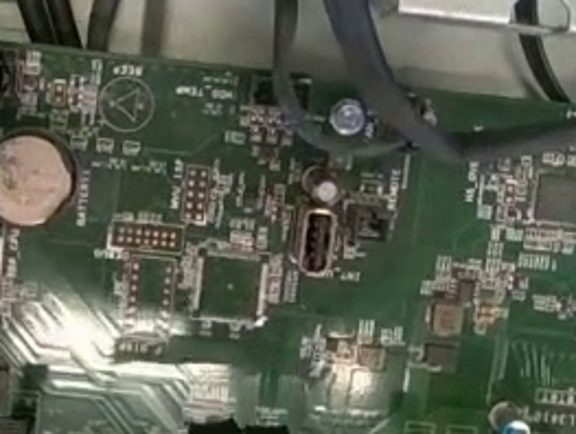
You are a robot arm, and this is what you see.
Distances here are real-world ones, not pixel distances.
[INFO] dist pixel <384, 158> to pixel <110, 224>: 7 cm.
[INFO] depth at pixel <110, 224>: 20 cm.
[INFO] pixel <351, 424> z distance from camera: 22 cm.
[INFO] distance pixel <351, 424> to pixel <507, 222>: 6 cm.
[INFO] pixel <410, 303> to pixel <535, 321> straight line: 3 cm.
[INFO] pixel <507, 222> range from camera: 21 cm.
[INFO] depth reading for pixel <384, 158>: 21 cm.
